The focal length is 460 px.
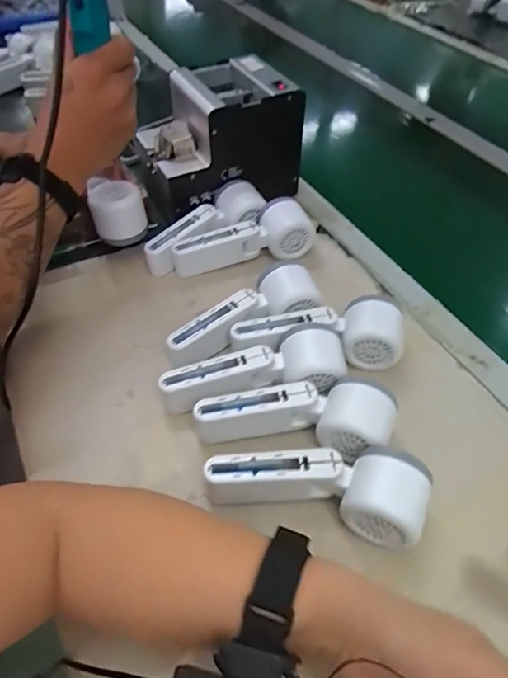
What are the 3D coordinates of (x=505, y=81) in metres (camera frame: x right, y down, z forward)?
(0.705, -0.724, 1.291)

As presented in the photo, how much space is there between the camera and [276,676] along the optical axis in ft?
0.736

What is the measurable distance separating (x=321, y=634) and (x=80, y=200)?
1.596 feet

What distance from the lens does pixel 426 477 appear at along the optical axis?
0.341 m

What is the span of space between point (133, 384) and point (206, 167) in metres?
0.272

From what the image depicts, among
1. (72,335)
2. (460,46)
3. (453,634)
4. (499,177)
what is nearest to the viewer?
(453,634)

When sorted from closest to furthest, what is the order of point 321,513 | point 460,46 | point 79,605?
point 79,605
point 321,513
point 460,46

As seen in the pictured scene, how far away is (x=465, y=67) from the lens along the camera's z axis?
4.285 ft

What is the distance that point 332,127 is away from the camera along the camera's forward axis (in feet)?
4.776

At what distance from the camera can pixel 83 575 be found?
252 mm

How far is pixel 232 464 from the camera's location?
35.1 centimetres

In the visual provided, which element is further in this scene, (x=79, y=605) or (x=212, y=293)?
(x=212, y=293)

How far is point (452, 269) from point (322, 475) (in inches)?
53.22

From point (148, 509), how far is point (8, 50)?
0.886m

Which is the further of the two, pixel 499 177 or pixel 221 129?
pixel 499 177

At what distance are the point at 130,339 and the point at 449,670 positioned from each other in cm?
37.1

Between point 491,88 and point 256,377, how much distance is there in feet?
4.582

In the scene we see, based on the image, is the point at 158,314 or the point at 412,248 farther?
the point at 412,248

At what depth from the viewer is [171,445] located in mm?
401

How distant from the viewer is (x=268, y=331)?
0.439 meters

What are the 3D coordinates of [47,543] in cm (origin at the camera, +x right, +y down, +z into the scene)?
(-11.1, 11.0, 24.7)

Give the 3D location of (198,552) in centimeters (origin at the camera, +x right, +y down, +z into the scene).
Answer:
(-3.3, 12.7, 27.4)

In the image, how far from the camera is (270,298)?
1.565ft
